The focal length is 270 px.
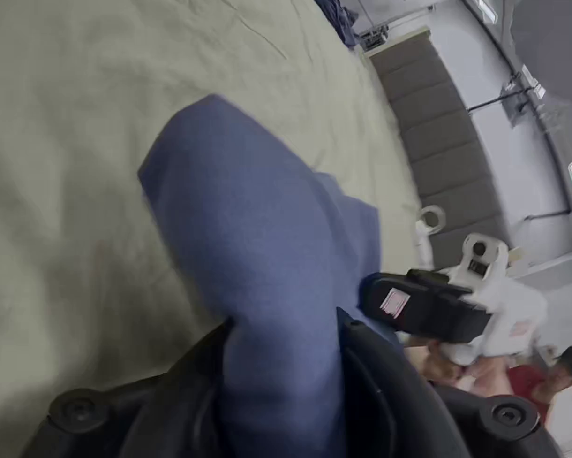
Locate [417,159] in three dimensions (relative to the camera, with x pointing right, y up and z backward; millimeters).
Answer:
(574, 290, -1034)

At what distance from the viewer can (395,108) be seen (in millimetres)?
1086

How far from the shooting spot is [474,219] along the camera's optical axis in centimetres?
89.8

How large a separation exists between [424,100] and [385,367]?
1.261 m

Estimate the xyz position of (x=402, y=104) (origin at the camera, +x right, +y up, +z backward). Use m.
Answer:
(0.543, 0.568, -1.060)

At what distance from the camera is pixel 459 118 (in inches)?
35.47

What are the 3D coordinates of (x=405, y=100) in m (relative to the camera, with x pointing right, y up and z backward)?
(0.554, 0.585, -1.052)

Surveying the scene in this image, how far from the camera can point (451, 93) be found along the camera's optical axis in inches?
35.81

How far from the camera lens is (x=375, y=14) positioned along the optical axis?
7.125 ft

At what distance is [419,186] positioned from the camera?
103.1 cm

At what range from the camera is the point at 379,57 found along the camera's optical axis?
3.698 ft

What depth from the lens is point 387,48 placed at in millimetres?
1098

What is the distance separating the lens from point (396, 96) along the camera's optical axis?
1.079 m
